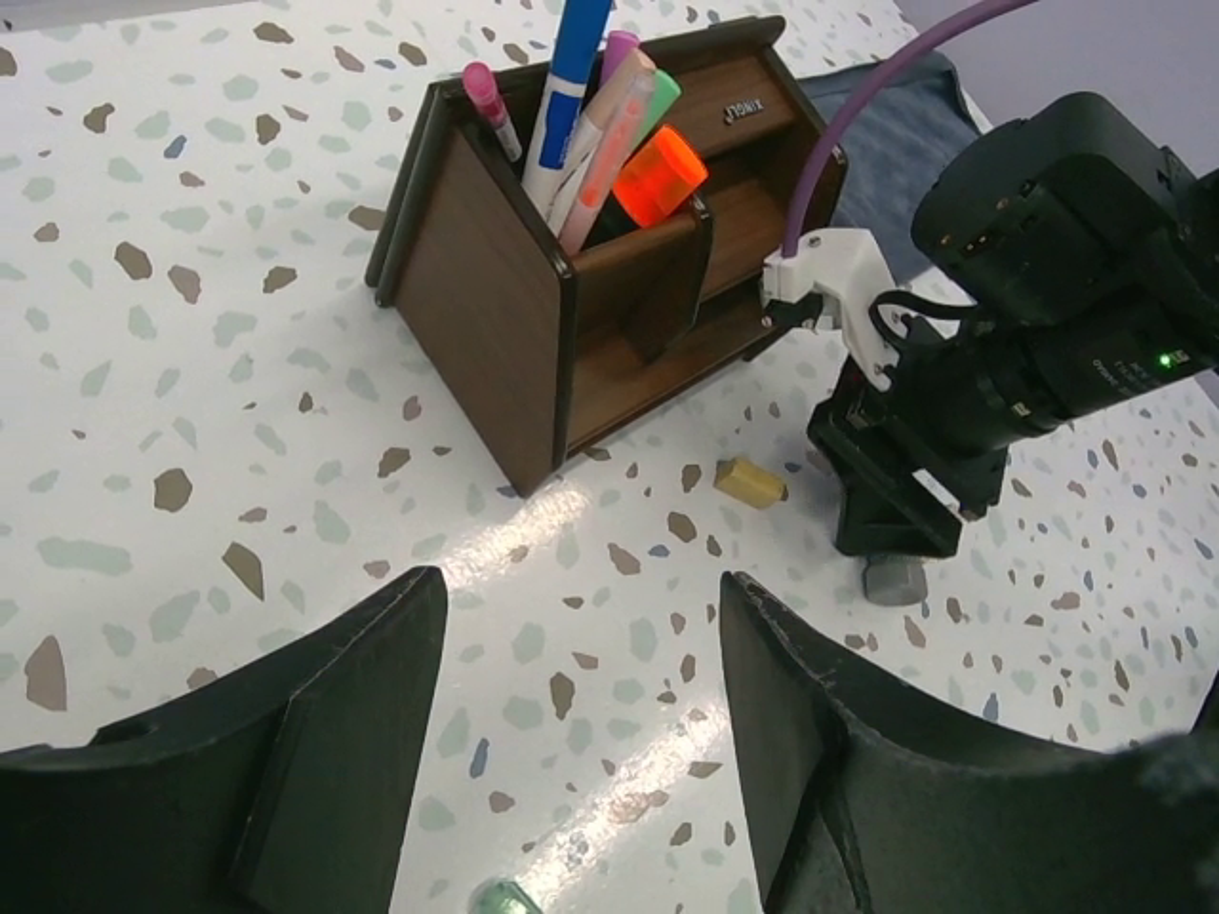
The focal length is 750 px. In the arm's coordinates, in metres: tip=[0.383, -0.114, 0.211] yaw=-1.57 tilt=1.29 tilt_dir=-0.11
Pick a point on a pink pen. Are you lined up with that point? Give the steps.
Pink pen: pixel (477, 77)
Spot straight below the gripper: (427, 702)
Error right in the picture ≈ -0.029 m (measured parallel to the ground, though from here the point appears right of the landing spot)
Error up in the picture ≈ 0.168 m
Picture right, in the arm's axes = (cos(yaw), sin(yaw)) = (cos(-1.57), sin(-1.57)) = (0.001, -1.000)
Picture up, in the arm's axes = (-sin(yaw), cos(yaw)) = (1.000, 0.001)
Move = error right * picture right + error up * picture up = -0.029 * (0.001, -1.000) + 0.168 * (1.000, 0.001) = (0.168, 0.029) m
Target = tip + move = (0.383, -0.114) + (0.168, 0.029) = (0.551, -0.085) m
Distance to move = sqrt(0.168^2 + 0.029^2) = 0.170 m
Lined up (within 0.02 m)? 0.170 >= 0.02, so no
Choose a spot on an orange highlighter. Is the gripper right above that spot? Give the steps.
Orange highlighter: pixel (667, 170)
Spot straight below the gripper: (427, 702)
Error right in the picture ≈ 0.051 m
Error up in the picture ≈ 0.185 m
Picture right, in the arm's axes = (cos(yaw), sin(yaw)) = (cos(-1.57), sin(-1.57)) = (0.001, -1.000)
Picture up, in the arm's axes = (-sin(yaw), cos(yaw)) = (1.000, 0.001)
Move = error right * picture right + error up * picture up = 0.051 * (0.001, -1.000) + 0.185 * (1.000, 0.001) = (0.185, -0.051) m
Target = tip + move = (0.383, -0.114) + (0.185, -0.051) = (0.568, -0.165) m
Distance to move = sqrt(0.185^2 + (-0.051)^2) = 0.192 m
Lined up (within 0.02 m)? 0.192 >= 0.02, so no
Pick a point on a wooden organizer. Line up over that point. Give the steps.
Wooden organizer: pixel (557, 347)
Spot straight below the gripper: (427, 702)
Error right in the picture ≈ 0.020 m
Error up in the picture ≈ 0.119 m
Picture right, in the arm's axes = (cos(yaw), sin(yaw)) = (cos(-1.57), sin(-1.57)) = (0.001, -1.000)
Picture up, in the arm's axes = (-sin(yaw), cos(yaw)) = (1.000, 0.001)
Move = error right * picture right + error up * picture up = 0.020 * (0.001, -1.000) + 0.119 * (1.000, 0.001) = (0.119, -0.020) m
Target = tip + move = (0.383, -0.114) + (0.119, -0.020) = (0.502, -0.134) m
Distance to move = sqrt(0.119^2 + (-0.020)^2) = 0.121 m
Lined up to begin with (within 0.02 m)? 0.121 >= 0.02, so no
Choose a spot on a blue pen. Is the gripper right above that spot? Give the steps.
Blue pen: pixel (581, 29)
Spot straight below the gripper: (427, 702)
Error right in the picture ≈ 0.004 m
Error up in the picture ≈ 0.204 m
Picture right, in the arm's axes = (cos(yaw), sin(yaw)) = (cos(-1.57), sin(-1.57)) = (0.001, -1.000)
Picture up, in the arm's axes = (-sin(yaw), cos(yaw)) = (1.000, 0.001)
Move = error right * picture right + error up * picture up = 0.004 * (0.001, -1.000) + 0.204 * (1.000, 0.001) = (0.204, -0.004) m
Target = tip + move = (0.383, -0.114) + (0.204, -0.004) = (0.587, -0.118) m
Distance to move = sqrt(0.204^2 + (-0.004)^2) = 0.204 m
Lined up (within 0.02 m)? 0.204 >= 0.02, so no
